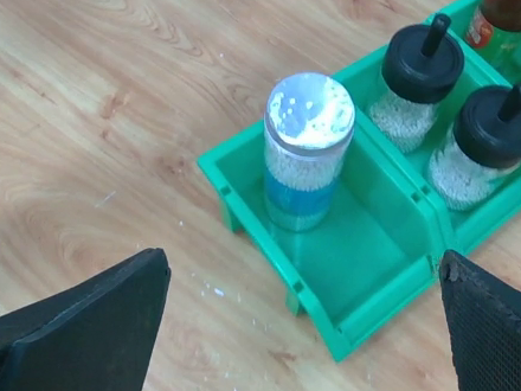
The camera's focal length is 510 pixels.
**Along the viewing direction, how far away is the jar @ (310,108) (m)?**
0.322 meters or so.

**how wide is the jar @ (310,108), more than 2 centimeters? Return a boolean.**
true

